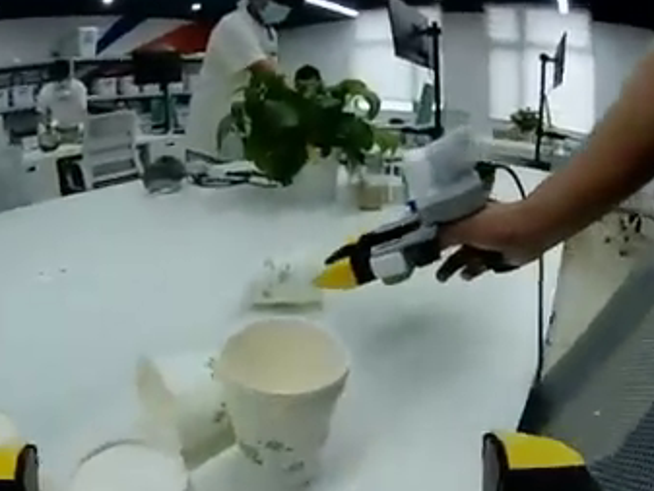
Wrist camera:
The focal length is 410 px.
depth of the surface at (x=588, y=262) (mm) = 2849
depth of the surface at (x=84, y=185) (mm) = 2673
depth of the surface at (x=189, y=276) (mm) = 539
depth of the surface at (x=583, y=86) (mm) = 4235
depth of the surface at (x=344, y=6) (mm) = 5547
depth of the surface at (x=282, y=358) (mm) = 220
